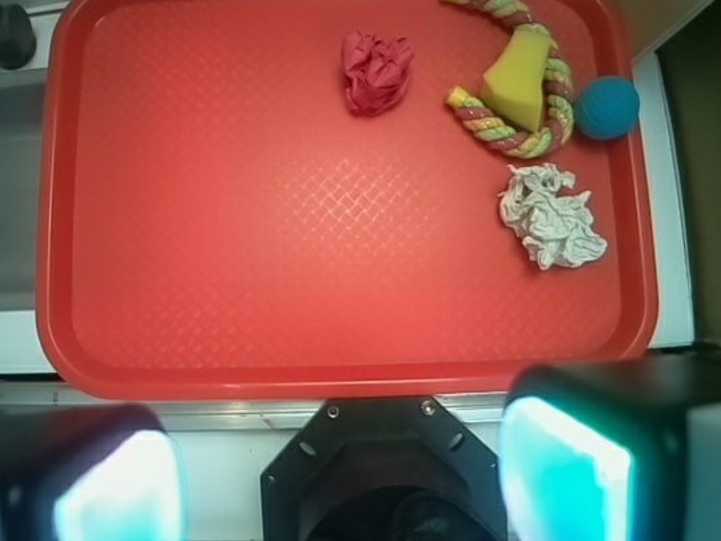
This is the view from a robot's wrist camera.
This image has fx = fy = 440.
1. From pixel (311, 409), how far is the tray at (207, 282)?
0.113 m
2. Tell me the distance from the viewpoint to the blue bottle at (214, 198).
not in view
